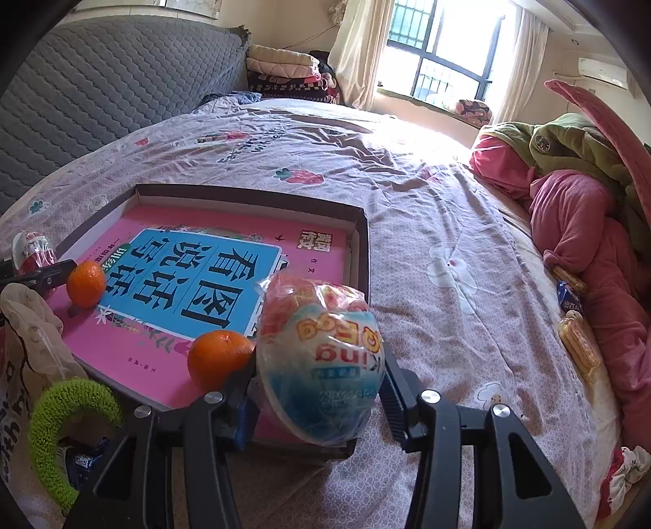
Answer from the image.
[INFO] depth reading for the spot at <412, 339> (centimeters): 17.3
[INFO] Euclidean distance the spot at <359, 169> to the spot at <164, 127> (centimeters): 58.9
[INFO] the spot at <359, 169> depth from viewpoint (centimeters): 42.4
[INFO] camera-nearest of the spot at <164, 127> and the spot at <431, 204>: spot at <431, 204>
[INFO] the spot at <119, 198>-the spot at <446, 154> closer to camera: spot at <119, 198>
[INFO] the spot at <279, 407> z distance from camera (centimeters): 7.6
